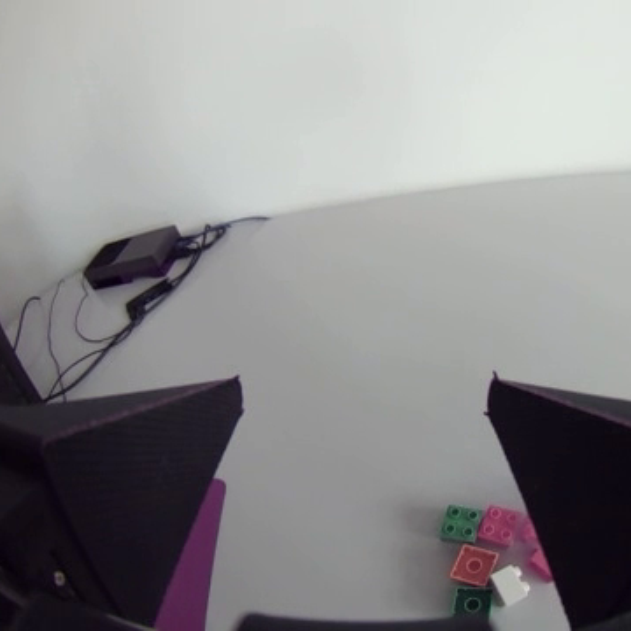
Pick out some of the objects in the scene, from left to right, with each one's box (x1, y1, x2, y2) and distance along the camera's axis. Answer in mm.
1. purple flat object: [154, 479, 226, 631], 300 mm
2. green toy brick: [440, 505, 482, 543], 289 mm
3. red toy brick: [450, 545, 498, 587], 258 mm
4. green toy brick: [452, 587, 493, 617], 231 mm
5. pink toy brick: [479, 505, 526, 547], 277 mm
6. white toy brick: [491, 566, 529, 606], 227 mm

